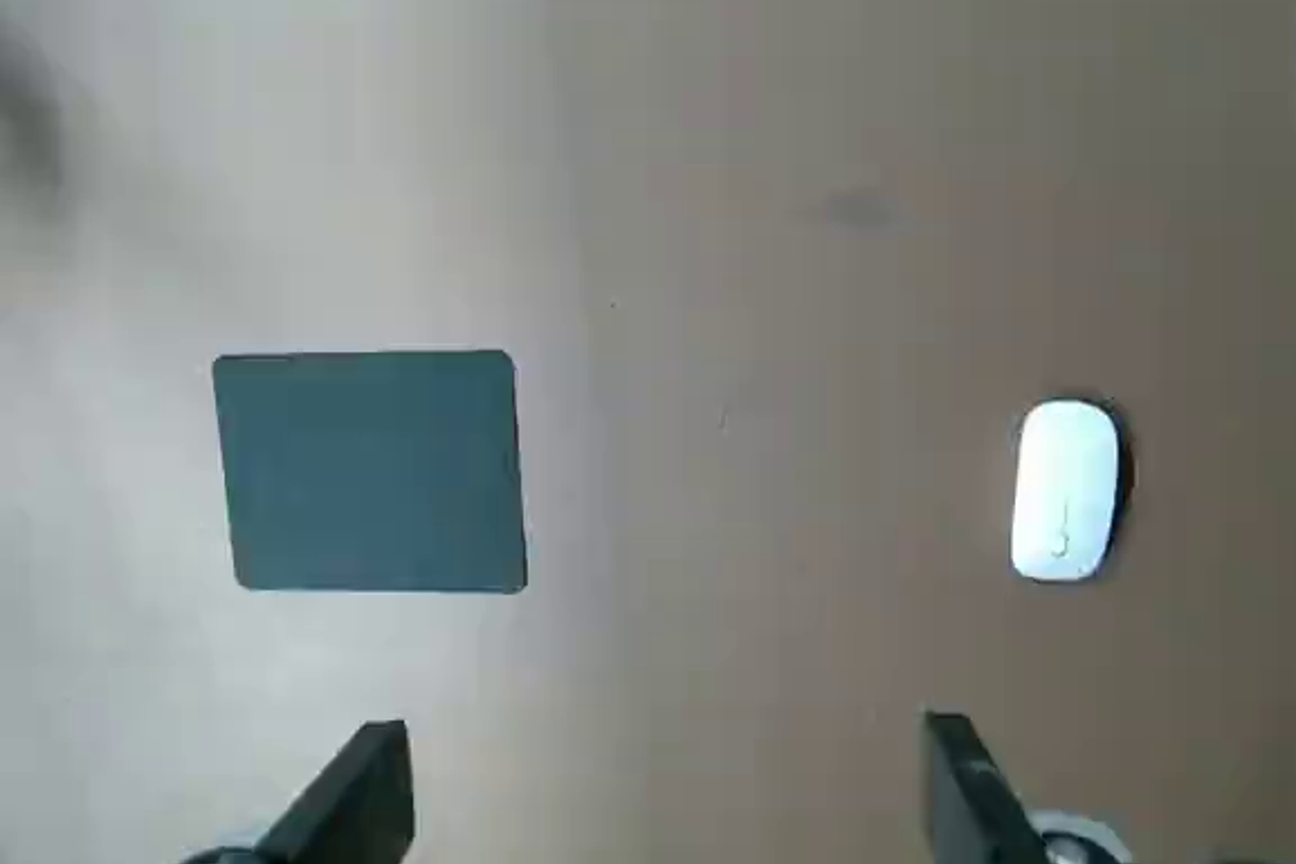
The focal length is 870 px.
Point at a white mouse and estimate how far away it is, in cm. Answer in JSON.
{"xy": [1065, 499], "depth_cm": 52.1}
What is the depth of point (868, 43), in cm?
51.2
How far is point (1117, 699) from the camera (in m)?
0.56
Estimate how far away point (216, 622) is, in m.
0.61
